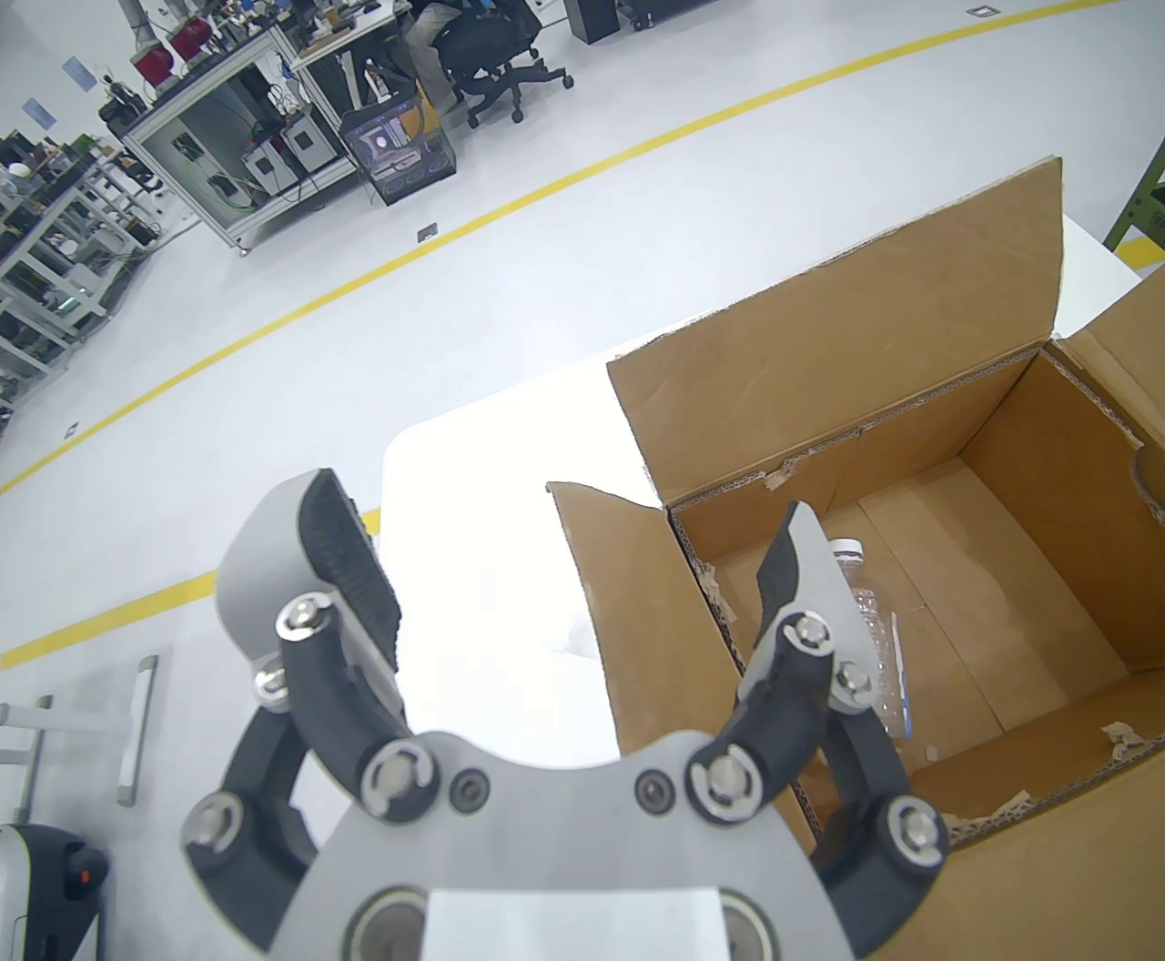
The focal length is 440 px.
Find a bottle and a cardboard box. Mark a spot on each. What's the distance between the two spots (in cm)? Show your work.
Bottle: at (892, 705), depth ≈ 30.8 cm
Cardboard box: at (896, 389), depth ≈ 29.3 cm
Offset across the image ≈ 23.0 cm
Depth offset = 30.8 − 29.3 = 1.5 cm
Distance = √(offset across the image² + depth offset²) = √(23.0² + 1.5²) = 23.0 cm
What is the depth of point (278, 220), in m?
2.94
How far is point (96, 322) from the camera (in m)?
3.39
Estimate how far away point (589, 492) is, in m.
0.26
